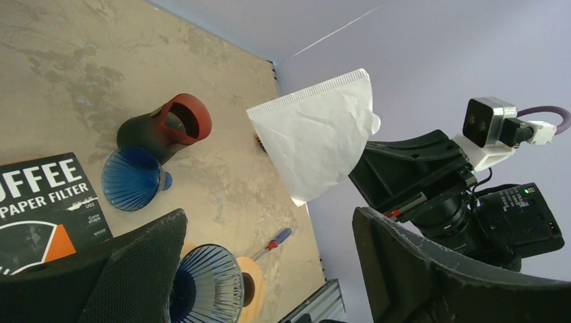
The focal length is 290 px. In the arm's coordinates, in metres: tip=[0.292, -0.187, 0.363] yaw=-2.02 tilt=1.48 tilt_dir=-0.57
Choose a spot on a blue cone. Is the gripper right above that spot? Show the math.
Blue cone: pixel (135, 178)
Where the gripper would land: (33, 286)
Error right in the image ≈ 0.064 m
Error up in the image ≈ 0.165 m
Image right, in the arm's axes = (cos(yaw), sin(yaw)) = (cos(-2.02), sin(-2.02)) = (-0.434, -0.901)
Image up, in the arm's axes = (-sin(yaw), cos(yaw)) = (0.901, -0.434)
Move = error right * image right + error up * image up = 0.064 * (-0.434, -0.901) + 0.165 * (0.901, -0.434) = (0.121, -0.129) m
Goal = tip + move = (0.292, -0.187) + (0.121, -0.129) = (0.413, -0.316) m
Distance to move = sqrt(0.121^2 + (-0.129)^2) = 0.177 m
Lined up (within 0.02 m)? 0.177 >= 0.02, so no
